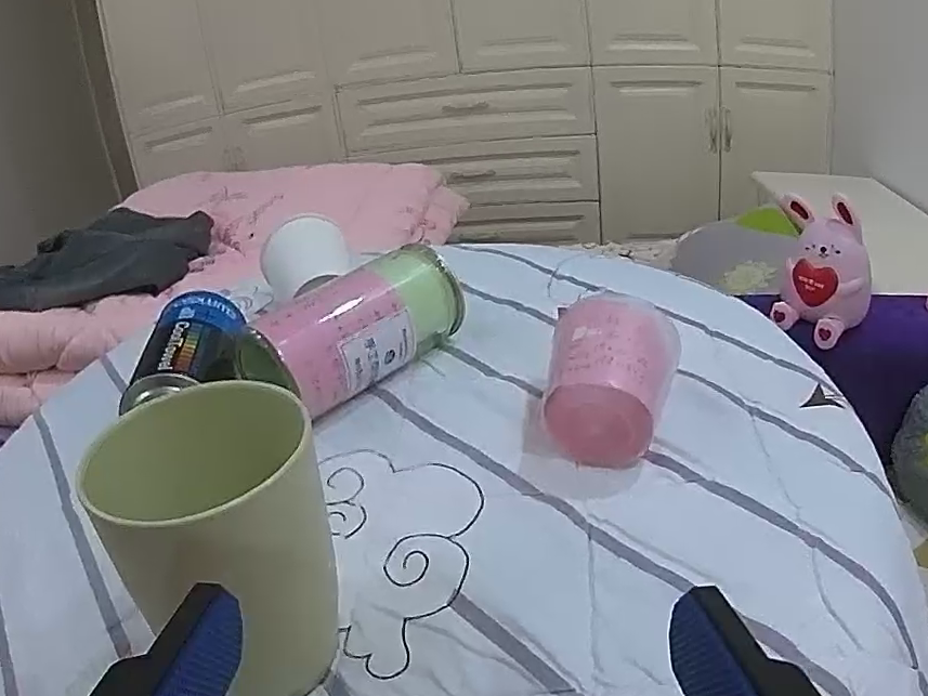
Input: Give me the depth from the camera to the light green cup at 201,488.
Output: 239 mm
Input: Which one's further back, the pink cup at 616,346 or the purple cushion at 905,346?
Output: the purple cushion
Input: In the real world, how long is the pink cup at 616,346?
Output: 87 mm
